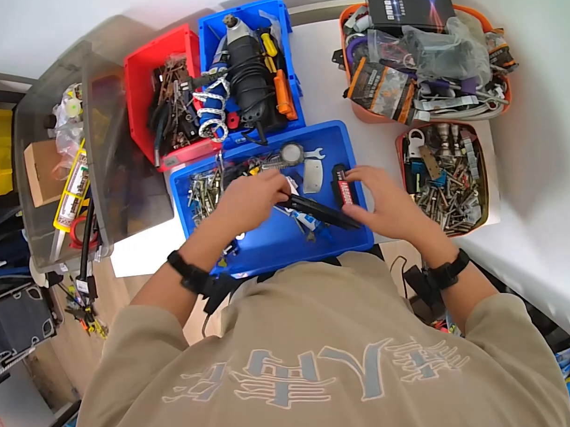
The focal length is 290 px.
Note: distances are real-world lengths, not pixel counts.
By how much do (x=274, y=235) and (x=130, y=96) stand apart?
0.523m

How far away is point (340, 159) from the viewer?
636mm

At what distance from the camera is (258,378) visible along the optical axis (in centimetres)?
21.4

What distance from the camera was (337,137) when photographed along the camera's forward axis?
24.08 inches

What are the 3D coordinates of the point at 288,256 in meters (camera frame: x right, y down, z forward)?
(0.009, 0.107, 0.709)

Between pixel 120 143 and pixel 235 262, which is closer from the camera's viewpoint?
pixel 120 143

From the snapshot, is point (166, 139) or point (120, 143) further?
point (166, 139)

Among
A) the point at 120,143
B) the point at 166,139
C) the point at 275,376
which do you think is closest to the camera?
the point at 275,376

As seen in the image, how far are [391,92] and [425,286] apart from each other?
347 mm

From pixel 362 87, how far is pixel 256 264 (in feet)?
1.570

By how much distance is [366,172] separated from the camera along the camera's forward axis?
17.90 inches

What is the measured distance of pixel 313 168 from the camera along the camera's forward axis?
2.248ft

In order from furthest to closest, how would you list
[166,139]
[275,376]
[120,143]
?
[166,139], [120,143], [275,376]

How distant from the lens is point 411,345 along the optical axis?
24.4 centimetres

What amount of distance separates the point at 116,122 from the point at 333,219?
1.836 ft

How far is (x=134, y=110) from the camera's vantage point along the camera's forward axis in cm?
62.5

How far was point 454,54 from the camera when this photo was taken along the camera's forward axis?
382 mm

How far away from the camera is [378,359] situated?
214 millimetres

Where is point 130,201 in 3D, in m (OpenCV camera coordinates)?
(-0.360, -0.032, 0.603)

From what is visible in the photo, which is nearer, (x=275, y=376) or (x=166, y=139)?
(x=275, y=376)

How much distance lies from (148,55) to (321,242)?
0.655 meters

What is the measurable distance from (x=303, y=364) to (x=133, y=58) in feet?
2.513

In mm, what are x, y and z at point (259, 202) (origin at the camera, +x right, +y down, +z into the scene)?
(-38, -16, 424)
